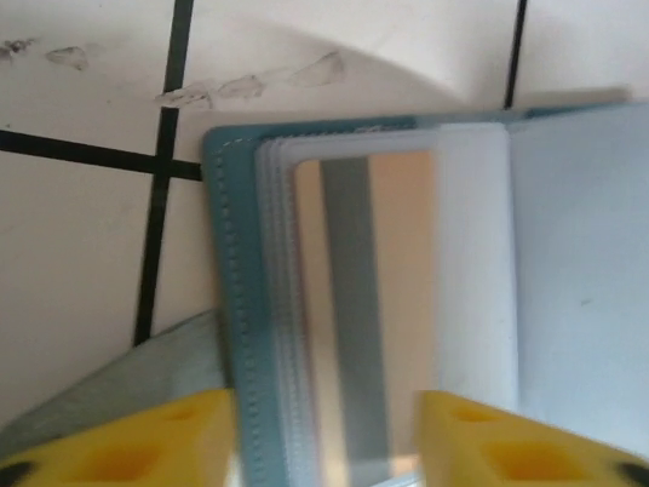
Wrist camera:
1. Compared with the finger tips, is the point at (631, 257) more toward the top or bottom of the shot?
Top.
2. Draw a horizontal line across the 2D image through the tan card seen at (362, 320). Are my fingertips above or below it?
Below.
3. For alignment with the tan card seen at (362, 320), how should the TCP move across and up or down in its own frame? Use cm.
Right 1.0 cm, then up 0.1 cm.
